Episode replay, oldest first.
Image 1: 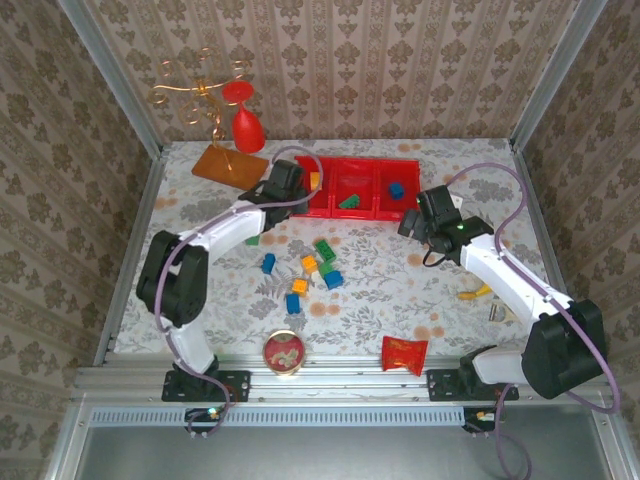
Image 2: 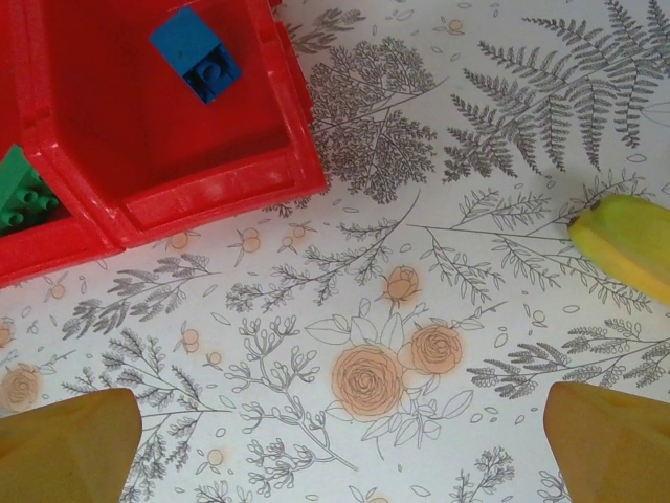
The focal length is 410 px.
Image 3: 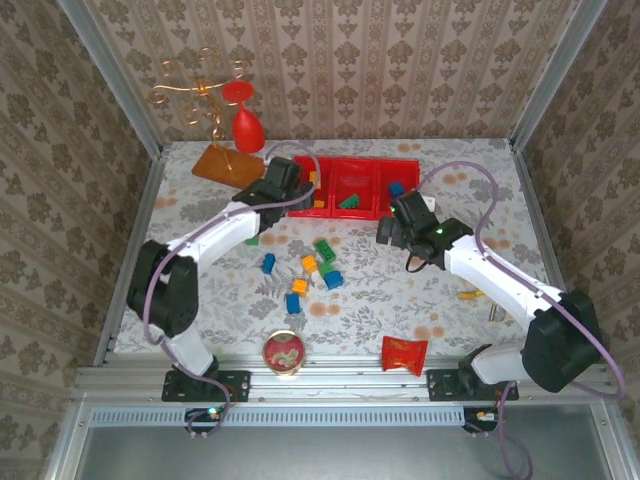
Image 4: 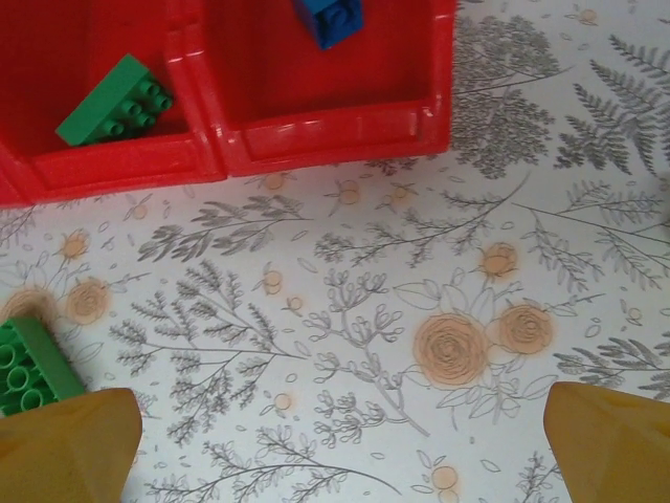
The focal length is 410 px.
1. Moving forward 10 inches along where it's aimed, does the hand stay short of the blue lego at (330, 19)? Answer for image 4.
no
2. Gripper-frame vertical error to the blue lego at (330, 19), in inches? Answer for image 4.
up by 3.7 inches
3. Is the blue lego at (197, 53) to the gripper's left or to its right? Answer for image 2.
left
